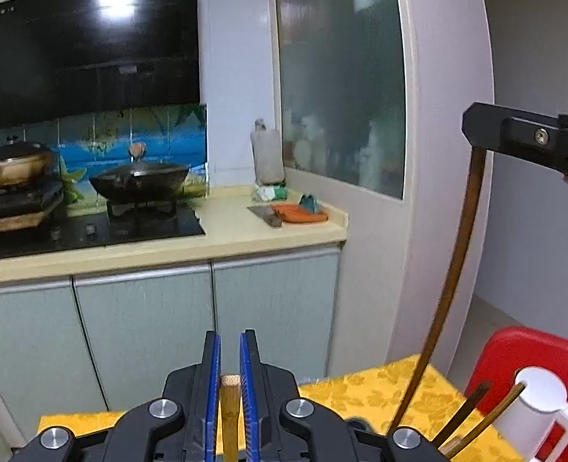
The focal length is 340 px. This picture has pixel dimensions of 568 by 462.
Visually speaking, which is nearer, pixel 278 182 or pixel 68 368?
pixel 68 368

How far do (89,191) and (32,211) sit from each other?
435mm

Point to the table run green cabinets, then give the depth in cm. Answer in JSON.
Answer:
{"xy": [141, 334], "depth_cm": 84.2}

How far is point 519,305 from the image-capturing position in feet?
5.67

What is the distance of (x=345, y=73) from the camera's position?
90.0 cm

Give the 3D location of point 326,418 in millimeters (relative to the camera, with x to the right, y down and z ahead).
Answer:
(12, 43, 72)

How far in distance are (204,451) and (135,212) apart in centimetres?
112.0

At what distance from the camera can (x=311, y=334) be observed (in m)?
1.06

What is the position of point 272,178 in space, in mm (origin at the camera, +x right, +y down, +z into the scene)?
(-42, -204, 1343)

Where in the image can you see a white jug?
[545,408]

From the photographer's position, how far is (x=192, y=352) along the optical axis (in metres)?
0.92

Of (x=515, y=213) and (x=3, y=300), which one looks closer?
(x=3, y=300)

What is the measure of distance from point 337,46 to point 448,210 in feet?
1.81

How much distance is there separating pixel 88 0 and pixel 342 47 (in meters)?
0.89

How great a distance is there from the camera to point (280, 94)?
1.36m

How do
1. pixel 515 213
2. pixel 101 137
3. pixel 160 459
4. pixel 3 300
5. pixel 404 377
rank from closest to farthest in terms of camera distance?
pixel 160 459, pixel 404 377, pixel 3 300, pixel 101 137, pixel 515 213

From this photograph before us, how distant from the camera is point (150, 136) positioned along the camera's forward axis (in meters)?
1.23

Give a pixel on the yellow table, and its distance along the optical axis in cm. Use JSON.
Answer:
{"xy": [388, 390], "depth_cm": 49.9}

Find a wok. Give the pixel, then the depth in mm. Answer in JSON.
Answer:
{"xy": [138, 178], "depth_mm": 868}

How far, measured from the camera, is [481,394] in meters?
0.15

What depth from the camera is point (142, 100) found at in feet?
3.52
